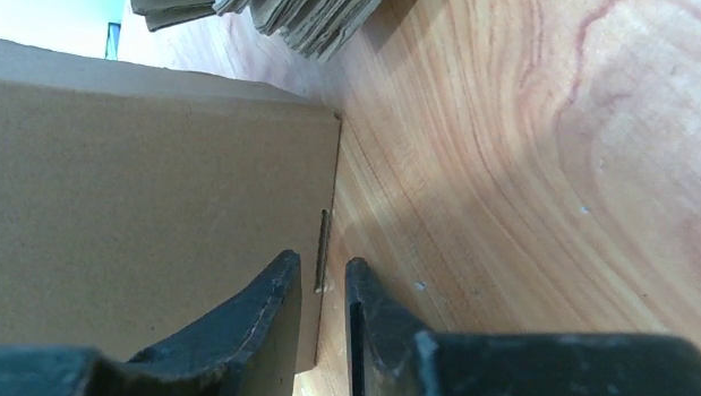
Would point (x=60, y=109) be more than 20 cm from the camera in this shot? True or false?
false
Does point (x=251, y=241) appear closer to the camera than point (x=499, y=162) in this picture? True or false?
false
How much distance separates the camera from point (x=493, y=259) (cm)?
about 11.0 cm
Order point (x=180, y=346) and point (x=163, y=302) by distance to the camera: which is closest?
point (x=180, y=346)
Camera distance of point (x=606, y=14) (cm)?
about 8.9 cm
